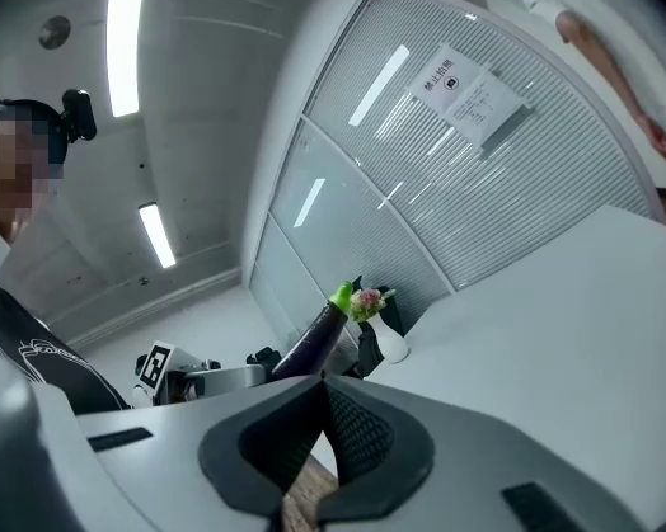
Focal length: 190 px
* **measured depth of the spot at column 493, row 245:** 77cm
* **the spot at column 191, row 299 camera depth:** 344cm
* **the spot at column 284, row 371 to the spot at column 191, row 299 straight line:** 443cm
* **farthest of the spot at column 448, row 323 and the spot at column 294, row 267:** the spot at column 294, row 267
